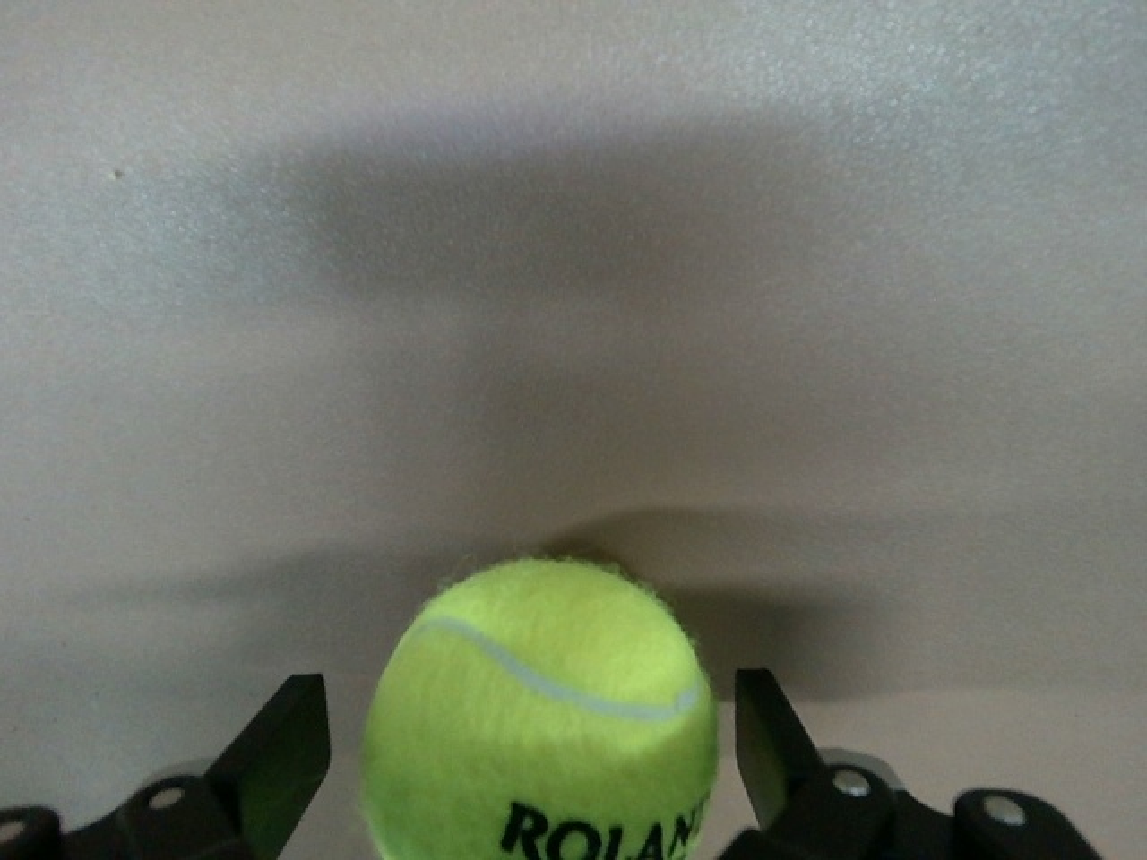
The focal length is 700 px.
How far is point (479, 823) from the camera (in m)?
0.11
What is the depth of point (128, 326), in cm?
15.3
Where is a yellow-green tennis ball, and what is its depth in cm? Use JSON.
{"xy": [543, 717], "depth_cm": 11.0}
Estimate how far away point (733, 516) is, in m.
0.14
